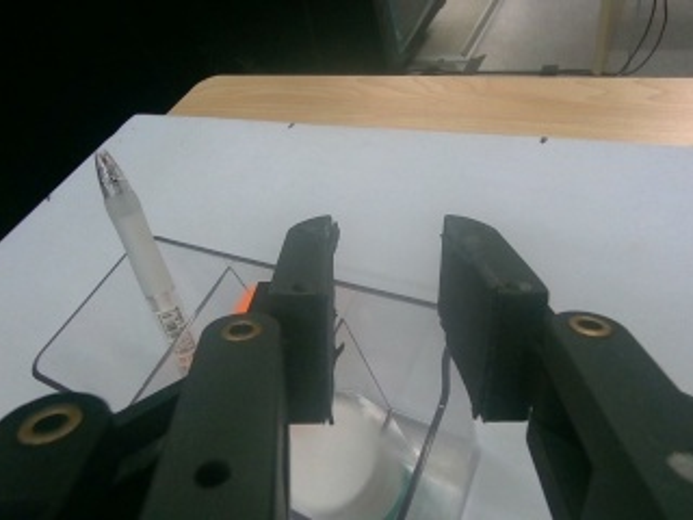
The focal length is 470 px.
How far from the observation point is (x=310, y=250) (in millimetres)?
91

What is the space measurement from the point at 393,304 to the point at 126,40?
1197mm

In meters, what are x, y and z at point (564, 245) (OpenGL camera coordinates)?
(0.116, 0.007, -0.248)

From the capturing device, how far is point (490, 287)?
0.076 m

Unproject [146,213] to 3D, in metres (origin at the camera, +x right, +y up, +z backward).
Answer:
(-0.159, 0.037, -0.376)

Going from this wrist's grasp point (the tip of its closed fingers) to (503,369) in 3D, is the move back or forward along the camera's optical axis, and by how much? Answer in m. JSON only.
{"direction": "back", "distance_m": 0.034}

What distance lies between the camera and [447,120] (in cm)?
37.7

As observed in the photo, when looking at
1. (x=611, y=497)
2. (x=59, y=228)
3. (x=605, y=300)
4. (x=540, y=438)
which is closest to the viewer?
(x=611, y=497)

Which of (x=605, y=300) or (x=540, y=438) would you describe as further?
(x=605, y=300)

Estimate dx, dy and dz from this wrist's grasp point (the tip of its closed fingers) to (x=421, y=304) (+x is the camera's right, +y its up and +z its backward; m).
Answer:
(0.010, -0.006, -0.015)

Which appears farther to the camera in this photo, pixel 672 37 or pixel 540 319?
pixel 672 37

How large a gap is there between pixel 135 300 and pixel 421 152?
21.9cm

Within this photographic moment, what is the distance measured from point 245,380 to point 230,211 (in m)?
0.299

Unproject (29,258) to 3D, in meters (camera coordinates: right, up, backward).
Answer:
(-0.255, 0.001, -0.381)

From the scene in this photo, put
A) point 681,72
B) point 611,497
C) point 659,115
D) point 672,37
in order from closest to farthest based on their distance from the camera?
point 611,497, point 659,115, point 681,72, point 672,37

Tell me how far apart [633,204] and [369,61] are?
1.399 meters

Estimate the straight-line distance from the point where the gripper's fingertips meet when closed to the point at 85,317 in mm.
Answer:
117

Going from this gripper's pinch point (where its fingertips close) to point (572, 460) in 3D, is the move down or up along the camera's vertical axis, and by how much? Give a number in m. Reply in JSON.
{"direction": "down", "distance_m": 0.023}

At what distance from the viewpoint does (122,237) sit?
0.170 meters

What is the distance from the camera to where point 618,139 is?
0.315m

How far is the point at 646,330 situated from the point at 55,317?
0.355 m

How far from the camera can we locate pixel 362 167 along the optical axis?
33.5 cm

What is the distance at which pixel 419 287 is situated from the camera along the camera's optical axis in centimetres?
25.7

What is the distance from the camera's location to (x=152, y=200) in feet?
1.262

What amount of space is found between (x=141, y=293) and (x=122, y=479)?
131 millimetres

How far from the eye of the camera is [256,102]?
482 millimetres

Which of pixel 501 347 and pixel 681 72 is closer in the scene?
pixel 501 347
